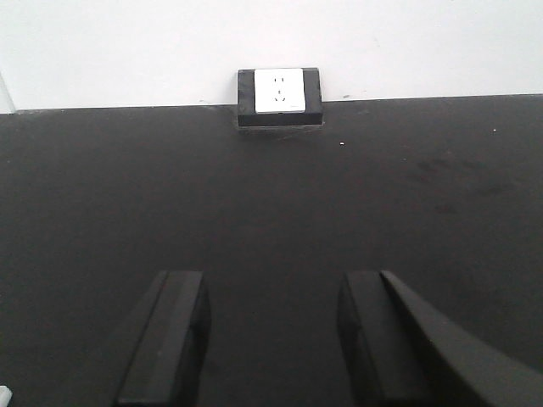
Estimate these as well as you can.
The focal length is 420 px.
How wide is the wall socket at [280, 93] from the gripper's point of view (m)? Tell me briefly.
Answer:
To fit around the wall socket at [280, 93], the fingers should spread 0.086 m.
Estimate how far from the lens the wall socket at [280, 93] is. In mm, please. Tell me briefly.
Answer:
In camera coordinates, the wall socket at [280, 93] has a depth of 726 mm.
